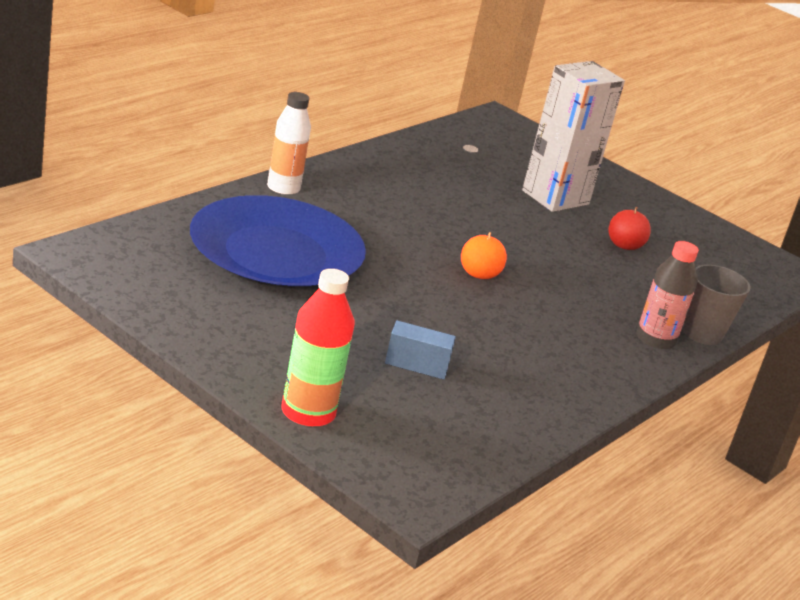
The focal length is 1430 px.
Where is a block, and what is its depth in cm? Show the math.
Pixel: (420, 349)
Edges: (390, 341), (450, 357)
Size in the image = sqrt((450 - 390)**2 + (357 - 341)**2) = 62 px
Real size ~ 7.3 cm
Depth = focal length * real size / size in the image = 1430 * 7.3 / 62 = 168.4 cm
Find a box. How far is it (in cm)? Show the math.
Pixel: (572, 135)
Edges: (550, 210), (593, 61)
Size in the image = sqrt((593 - 550)**2 + (210 - 61)**2) = 155 px
Real size ~ 22.7 cm
Depth = focal length * real size / size in the image = 1430 * 22.7 / 155 = 209.4 cm
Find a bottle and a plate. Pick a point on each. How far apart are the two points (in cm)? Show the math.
Bottle: at (669, 298), depth ~ 181.8 cm
Plate: at (276, 239), depth ~ 190.2 cm
Gap across the image ~ 51.3 cm
Depth gap = 190.2 - 181.8 = 8.4 cm
Straight-line distance = sqrt(gap across the image**2 + depth gap**2) = sqrt(51.3**2 + 8.4**2) = 52.0 cm
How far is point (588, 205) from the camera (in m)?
2.178
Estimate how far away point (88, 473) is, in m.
2.773
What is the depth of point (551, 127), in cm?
210.2
